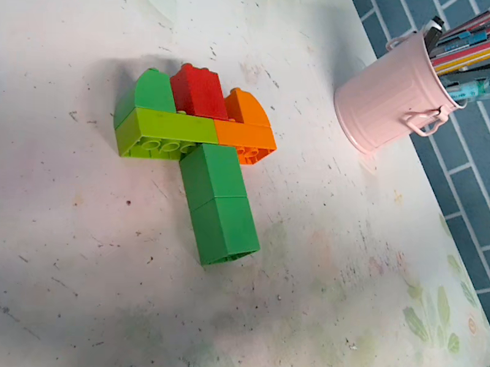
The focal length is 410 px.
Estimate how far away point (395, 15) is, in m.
0.674
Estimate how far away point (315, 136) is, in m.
0.459
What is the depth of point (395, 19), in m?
0.676
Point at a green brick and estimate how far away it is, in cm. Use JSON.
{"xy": [222, 218], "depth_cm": 28.8}
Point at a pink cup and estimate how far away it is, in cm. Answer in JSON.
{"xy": [394, 100], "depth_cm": 45.8}
